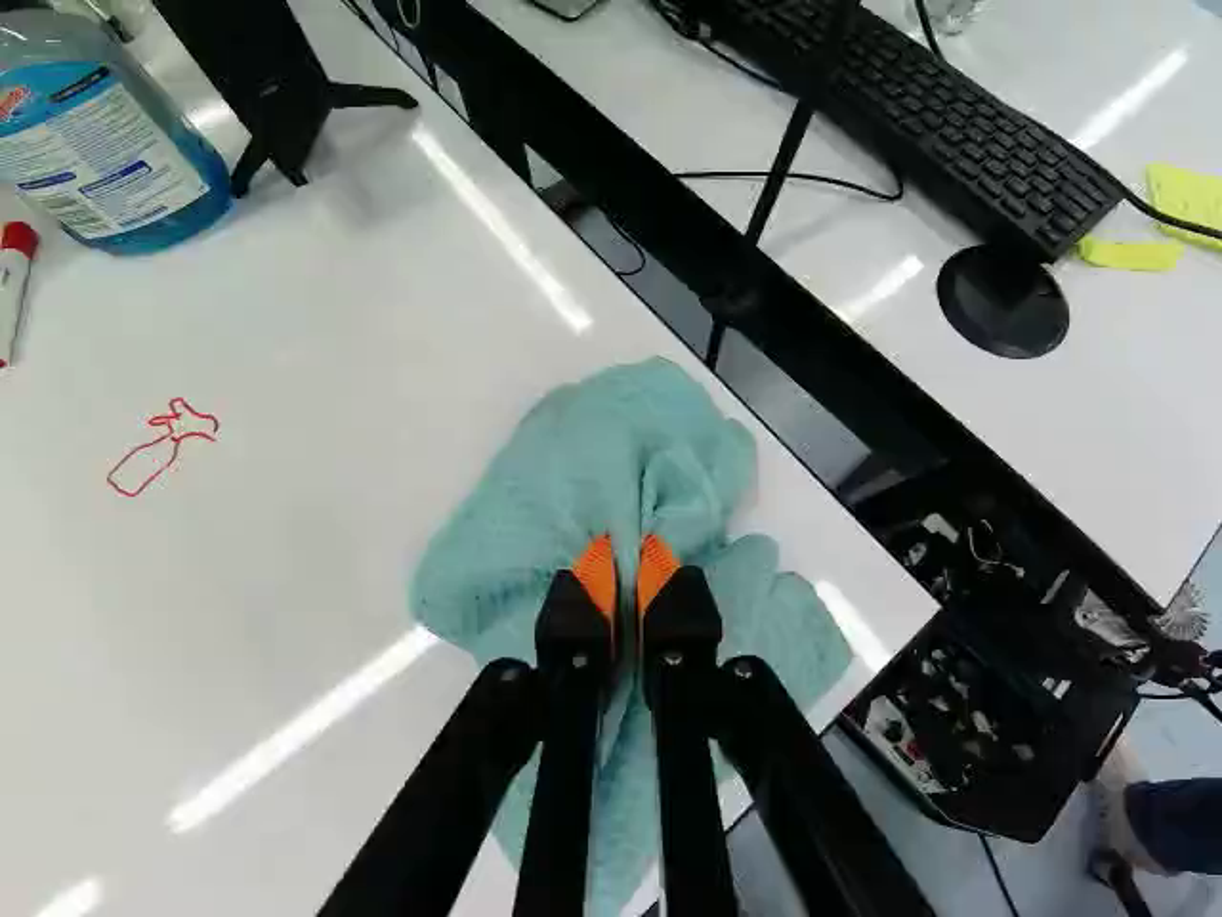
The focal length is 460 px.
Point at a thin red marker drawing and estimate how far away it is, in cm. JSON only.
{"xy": [146, 463], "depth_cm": 27.3}
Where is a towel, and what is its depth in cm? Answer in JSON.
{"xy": [625, 453], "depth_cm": 22.0}
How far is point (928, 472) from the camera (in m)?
0.313
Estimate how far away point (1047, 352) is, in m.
0.297
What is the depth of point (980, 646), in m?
0.787
